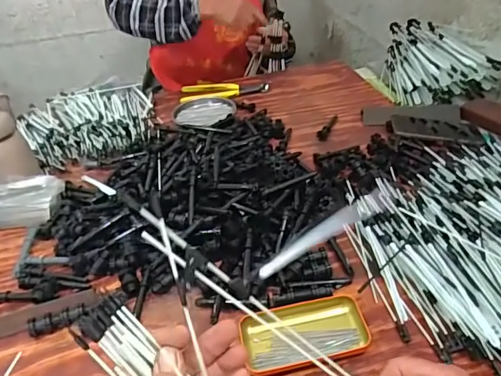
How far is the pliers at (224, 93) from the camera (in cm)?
105.6
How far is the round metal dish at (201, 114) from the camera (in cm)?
96.3
